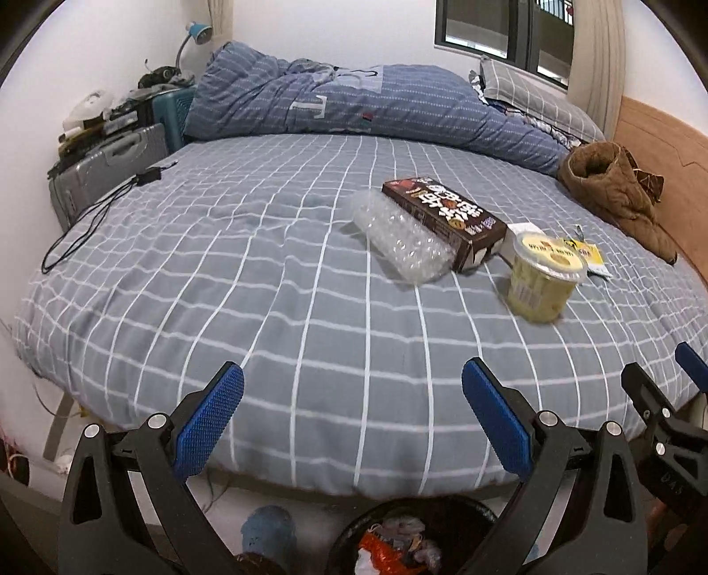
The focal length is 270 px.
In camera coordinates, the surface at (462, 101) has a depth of 70 cm.
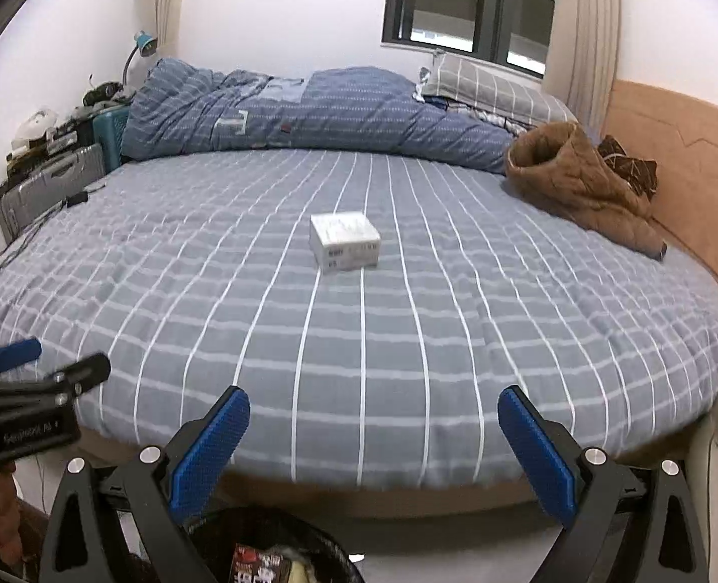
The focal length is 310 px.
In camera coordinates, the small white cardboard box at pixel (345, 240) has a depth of 33 cm.
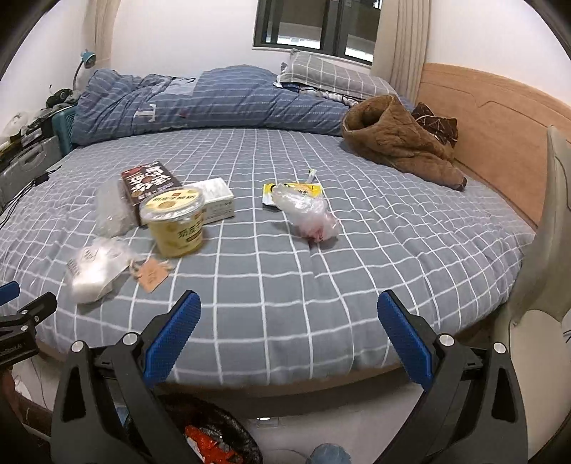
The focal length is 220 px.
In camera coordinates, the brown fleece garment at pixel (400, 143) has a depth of 59 cm.
